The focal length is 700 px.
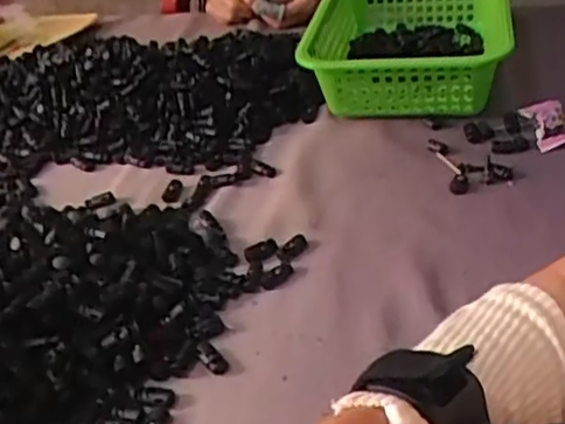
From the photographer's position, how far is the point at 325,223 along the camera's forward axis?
619mm

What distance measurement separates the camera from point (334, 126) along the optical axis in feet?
2.470

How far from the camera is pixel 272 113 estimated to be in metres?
0.771

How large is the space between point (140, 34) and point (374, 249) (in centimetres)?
66.2

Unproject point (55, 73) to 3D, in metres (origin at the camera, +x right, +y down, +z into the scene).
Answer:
(-0.256, -0.158, 0.827)

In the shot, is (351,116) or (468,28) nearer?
(351,116)

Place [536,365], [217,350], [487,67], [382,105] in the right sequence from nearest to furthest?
[536,365], [217,350], [487,67], [382,105]

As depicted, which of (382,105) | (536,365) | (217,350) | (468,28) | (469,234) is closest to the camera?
(536,365)

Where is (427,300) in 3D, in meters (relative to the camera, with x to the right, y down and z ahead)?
(0.111, 0.068, 0.527)

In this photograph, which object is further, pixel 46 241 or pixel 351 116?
pixel 351 116

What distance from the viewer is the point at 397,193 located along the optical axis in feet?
2.110

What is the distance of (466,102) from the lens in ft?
2.341

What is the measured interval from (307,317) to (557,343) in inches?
10.27

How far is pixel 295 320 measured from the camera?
52.9 cm

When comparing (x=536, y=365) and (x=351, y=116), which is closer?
(x=536, y=365)

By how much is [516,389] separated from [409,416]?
68mm

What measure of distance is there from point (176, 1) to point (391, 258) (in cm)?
87.5

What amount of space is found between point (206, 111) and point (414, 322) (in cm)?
35.7

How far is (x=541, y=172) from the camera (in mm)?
635

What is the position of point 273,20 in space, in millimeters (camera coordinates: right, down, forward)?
(-12, -278, 1018)

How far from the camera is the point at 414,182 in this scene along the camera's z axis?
2.135 feet

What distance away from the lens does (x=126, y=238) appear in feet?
1.946

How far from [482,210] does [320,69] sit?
0.217 meters
